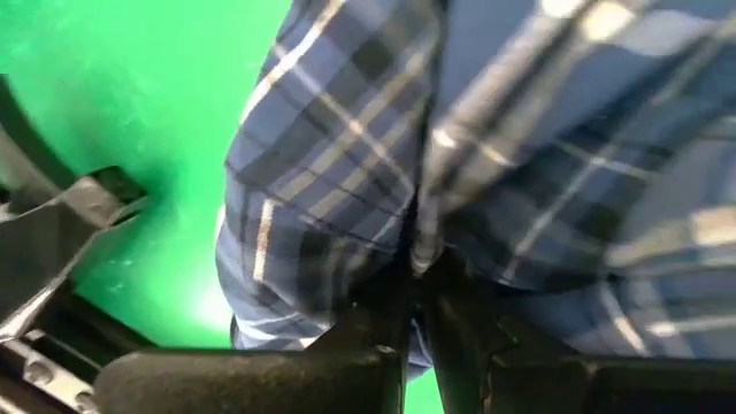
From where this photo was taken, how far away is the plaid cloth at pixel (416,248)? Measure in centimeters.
~9.1 centimetres

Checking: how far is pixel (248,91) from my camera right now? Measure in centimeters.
~10.3 centimetres

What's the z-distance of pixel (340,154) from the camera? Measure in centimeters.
~8.1 centimetres

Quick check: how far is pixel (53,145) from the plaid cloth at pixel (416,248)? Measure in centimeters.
~12.9 centimetres

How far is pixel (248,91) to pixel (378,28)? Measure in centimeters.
~4.6 centimetres

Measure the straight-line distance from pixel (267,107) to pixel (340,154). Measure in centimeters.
~1.8 centimetres

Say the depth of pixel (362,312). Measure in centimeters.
~7.1 centimetres

